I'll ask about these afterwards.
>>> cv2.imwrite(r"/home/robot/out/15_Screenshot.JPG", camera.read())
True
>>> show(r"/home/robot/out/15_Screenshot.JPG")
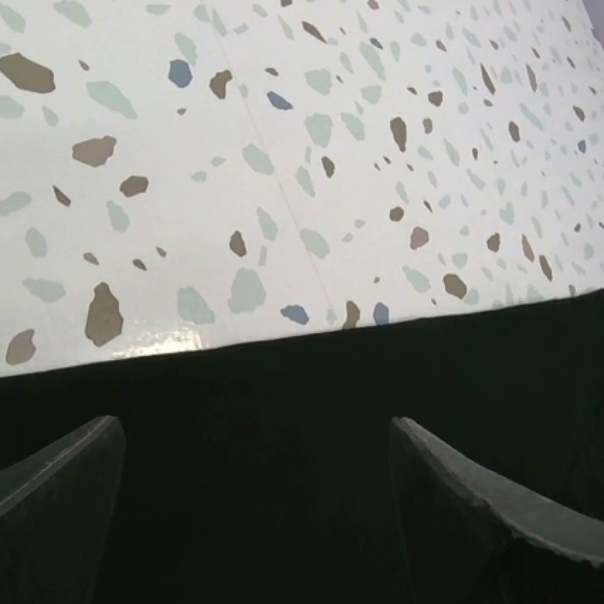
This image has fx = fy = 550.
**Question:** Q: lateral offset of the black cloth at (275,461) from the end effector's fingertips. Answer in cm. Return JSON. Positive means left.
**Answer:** {"left_cm": -0.5}

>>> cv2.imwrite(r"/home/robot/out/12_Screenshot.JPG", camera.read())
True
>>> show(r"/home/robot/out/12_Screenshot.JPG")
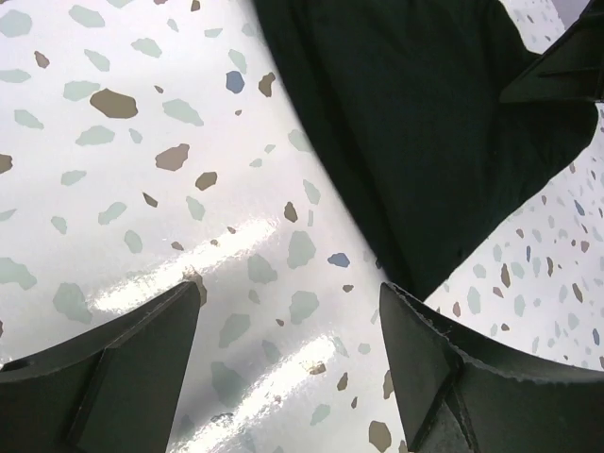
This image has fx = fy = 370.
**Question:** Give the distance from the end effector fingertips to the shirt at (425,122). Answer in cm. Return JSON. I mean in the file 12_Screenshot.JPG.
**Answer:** {"result_cm": 19.6}

